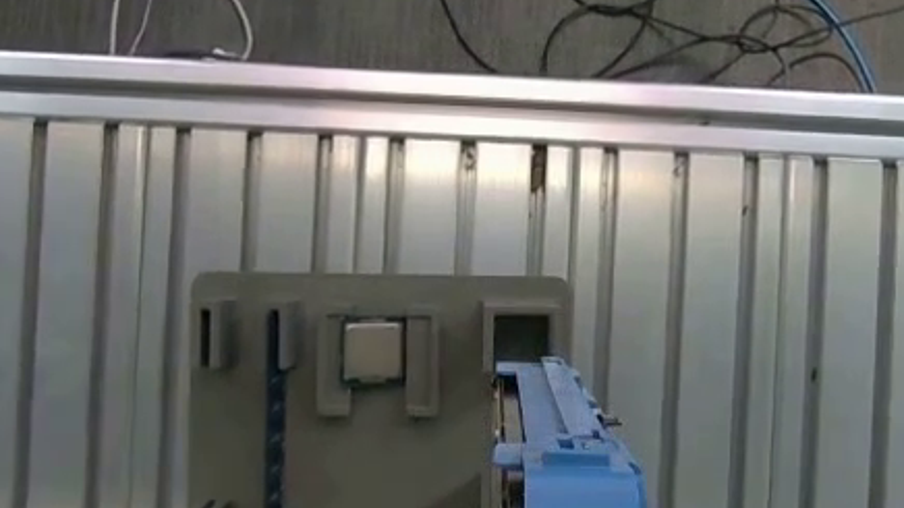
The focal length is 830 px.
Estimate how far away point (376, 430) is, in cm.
44.8
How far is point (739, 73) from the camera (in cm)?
131.4
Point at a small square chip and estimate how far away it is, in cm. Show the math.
Location: (370, 349)
Edges: (373, 320), (373, 384)
Span in pixels = 384 - 320 = 64 px
True span ≈ 3.4 cm
Distance = focal length · true span / span in pixels = 830 · 3.4 / 64 = 44.1 cm
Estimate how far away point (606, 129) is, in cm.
46.4
